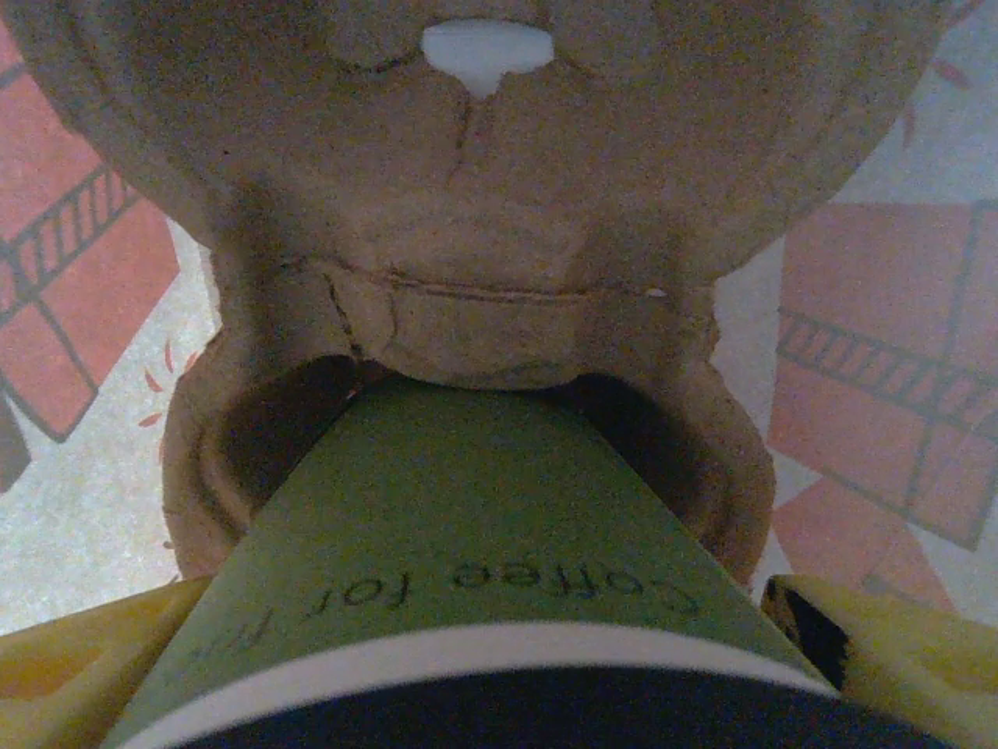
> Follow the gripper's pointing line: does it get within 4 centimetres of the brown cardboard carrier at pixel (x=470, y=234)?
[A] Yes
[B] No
B
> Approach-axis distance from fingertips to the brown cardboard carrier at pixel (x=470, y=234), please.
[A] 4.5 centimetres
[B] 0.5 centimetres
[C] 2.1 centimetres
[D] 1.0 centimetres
C
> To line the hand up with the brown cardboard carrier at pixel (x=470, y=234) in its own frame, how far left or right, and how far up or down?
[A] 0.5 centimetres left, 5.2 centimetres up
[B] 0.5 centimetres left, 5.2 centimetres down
A
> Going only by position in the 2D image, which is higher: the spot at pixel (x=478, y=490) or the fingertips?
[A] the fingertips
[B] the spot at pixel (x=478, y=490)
B
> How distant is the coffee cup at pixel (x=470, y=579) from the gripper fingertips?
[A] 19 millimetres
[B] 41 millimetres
B
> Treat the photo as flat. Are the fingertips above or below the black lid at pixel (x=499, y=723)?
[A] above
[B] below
A
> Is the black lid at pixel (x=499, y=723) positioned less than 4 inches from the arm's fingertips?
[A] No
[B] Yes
B
